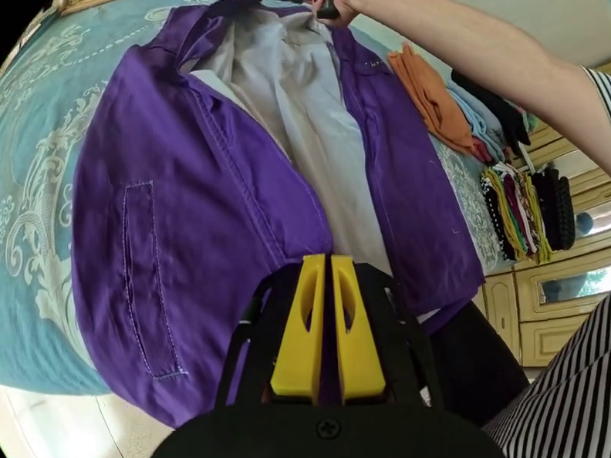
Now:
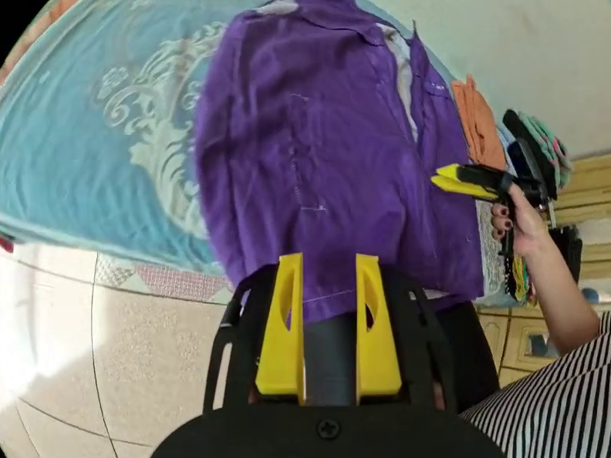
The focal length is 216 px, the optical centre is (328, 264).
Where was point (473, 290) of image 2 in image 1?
[472, 283]
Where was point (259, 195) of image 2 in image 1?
[167, 314]
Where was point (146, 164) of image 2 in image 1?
[52, 316]
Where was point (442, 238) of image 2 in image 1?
[423, 246]
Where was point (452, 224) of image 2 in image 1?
[430, 222]
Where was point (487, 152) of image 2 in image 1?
[445, 118]
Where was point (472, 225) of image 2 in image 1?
[453, 212]
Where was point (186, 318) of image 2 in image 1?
hidden
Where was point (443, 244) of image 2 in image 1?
[426, 253]
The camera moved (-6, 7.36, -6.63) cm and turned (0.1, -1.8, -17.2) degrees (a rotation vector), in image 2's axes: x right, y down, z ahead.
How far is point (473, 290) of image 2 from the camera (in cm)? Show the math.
Match in image 1: (472, 283)
Lens distortion: too large to triangulate
Estimated depth: about 44.6 cm
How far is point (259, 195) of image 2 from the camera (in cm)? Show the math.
Match in image 1: (167, 314)
Lens distortion: too large to triangulate
Estimated depth: about 21.5 cm
